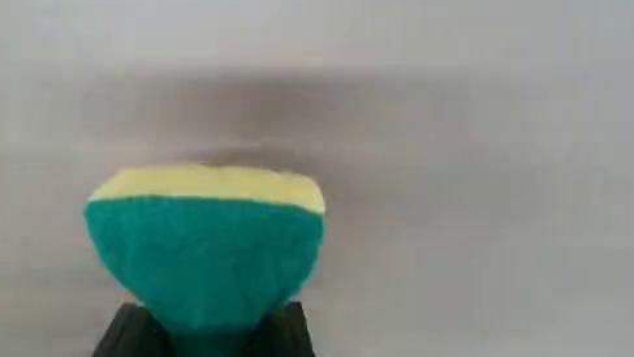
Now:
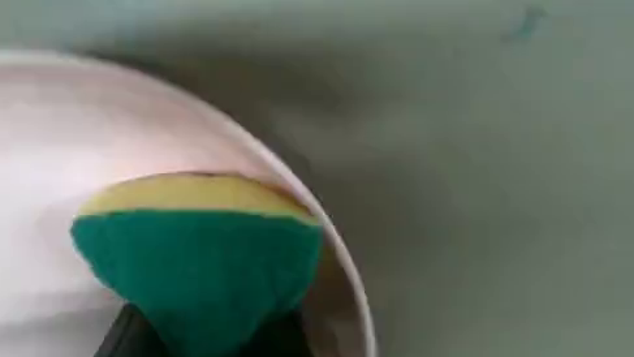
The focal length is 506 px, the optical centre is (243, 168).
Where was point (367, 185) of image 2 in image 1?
out of view
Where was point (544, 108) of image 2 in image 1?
out of view
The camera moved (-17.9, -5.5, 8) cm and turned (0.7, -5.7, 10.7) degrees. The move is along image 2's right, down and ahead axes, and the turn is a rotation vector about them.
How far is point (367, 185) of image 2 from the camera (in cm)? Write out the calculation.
In image 1: out of view, so can't triangulate
Estimated depth ~ 15.7 cm
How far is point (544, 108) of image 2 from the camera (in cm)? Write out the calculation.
In image 1: out of view, so can't triangulate
Estimated depth ~ 14.8 cm
